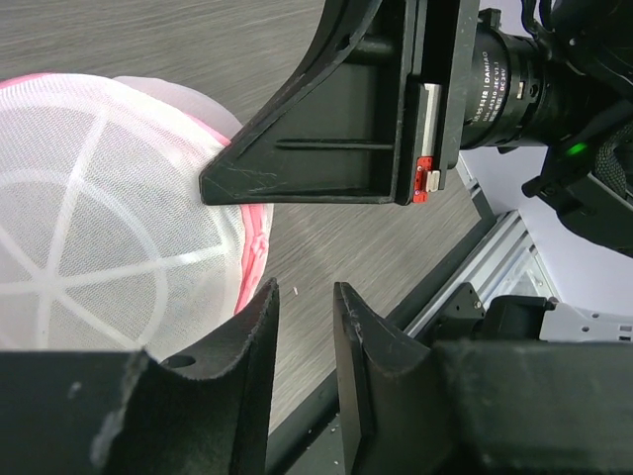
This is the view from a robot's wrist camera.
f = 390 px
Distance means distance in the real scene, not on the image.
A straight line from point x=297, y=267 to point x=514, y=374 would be 387 millimeters long.
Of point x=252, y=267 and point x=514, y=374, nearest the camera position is point x=514, y=374.
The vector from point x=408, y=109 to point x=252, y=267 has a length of 94 millimeters.
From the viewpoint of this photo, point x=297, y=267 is 418 millimeters away.
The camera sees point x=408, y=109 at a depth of 155 millimeters.
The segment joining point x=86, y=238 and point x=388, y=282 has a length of 390 millimeters.
